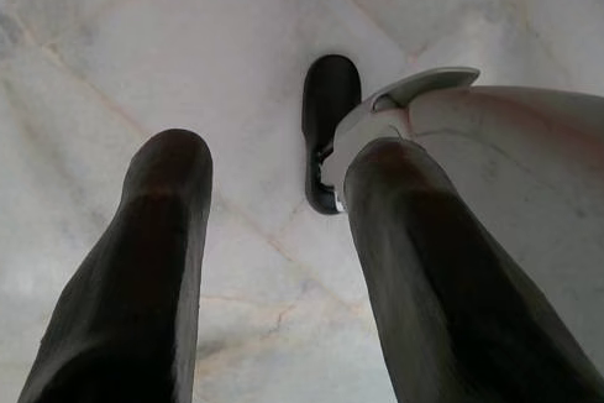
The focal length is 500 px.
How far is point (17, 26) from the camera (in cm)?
64.6
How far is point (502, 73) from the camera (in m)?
0.626
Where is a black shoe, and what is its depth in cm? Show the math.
Pixel: (331, 92)
Edge pixels: (319, 212), (336, 56)
Span in the image = sqrt((336 - 319)^2 + (212 - 56)^2) = 157 px
Physical span ≈ 19.5 cm
Distance from the camera = focal length * physical span / span in the image = 500 * 19.5 / 157 = 62.1 cm
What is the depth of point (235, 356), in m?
0.697
